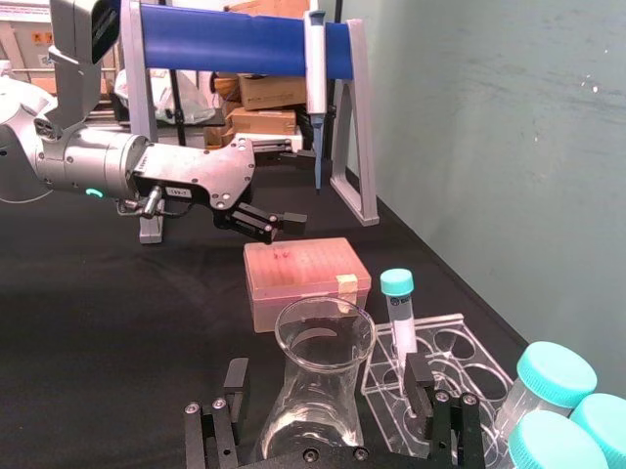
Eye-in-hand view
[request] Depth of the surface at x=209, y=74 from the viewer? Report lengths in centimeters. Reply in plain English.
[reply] 233.4 centimetres or so.
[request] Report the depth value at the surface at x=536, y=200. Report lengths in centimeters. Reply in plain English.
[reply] Its depth is about 79.6 centimetres.
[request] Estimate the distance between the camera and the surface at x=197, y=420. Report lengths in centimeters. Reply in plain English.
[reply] Close to 12.6 centimetres.
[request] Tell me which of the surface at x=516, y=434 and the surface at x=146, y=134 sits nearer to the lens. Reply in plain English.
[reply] That would be the surface at x=516, y=434.
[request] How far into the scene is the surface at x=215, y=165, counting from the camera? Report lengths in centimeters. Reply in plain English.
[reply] The surface at x=215, y=165 sits about 32.2 centimetres away.
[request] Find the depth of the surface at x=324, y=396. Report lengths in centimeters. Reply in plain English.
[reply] 16.7 centimetres or so.
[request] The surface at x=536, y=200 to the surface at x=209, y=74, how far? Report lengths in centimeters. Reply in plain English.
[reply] Roughly 209.1 centimetres in a straight line.
